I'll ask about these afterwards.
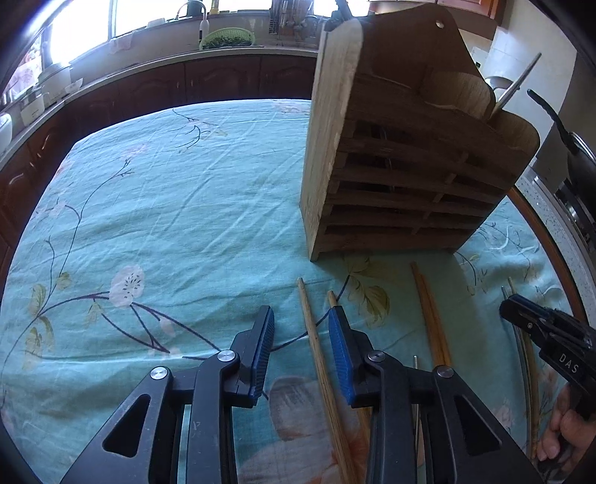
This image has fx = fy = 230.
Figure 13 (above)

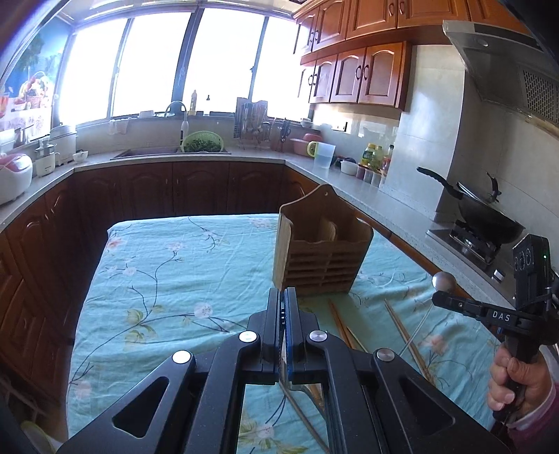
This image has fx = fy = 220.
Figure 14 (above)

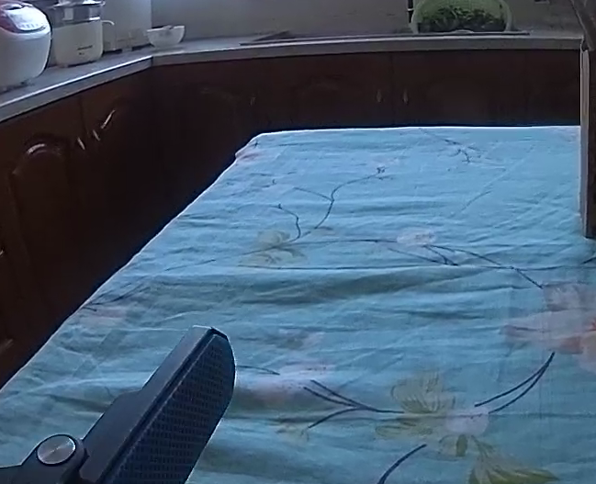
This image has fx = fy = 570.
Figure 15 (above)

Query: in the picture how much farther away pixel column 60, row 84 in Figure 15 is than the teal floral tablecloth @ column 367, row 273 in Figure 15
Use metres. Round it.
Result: Along the optical axis, pixel column 60, row 84 in Figure 15 is offset behind the teal floral tablecloth @ column 367, row 273 in Figure 15 by 0.88 m.
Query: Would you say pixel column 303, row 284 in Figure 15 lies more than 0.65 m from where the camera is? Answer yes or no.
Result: no
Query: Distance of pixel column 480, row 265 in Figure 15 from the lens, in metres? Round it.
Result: The z-distance from the camera to pixel column 480, row 265 in Figure 15 is 0.38 m.
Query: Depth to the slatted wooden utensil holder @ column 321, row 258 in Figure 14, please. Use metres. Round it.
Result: The slatted wooden utensil holder @ column 321, row 258 in Figure 14 sits 0.35 m from the camera.
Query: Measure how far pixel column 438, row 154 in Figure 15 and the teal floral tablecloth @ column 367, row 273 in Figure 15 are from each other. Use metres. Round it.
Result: The 3D distance between pixel column 438, row 154 in Figure 15 and the teal floral tablecloth @ column 367, row 273 in Figure 15 comes to 0.27 m.
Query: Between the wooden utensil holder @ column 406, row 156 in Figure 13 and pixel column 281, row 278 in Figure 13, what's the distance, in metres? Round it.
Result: The distance separating the wooden utensil holder @ column 406, row 156 in Figure 13 and pixel column 281, row 278 in Figure 13 is roughly 0.11 m.
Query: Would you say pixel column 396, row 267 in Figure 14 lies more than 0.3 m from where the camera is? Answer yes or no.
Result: yes
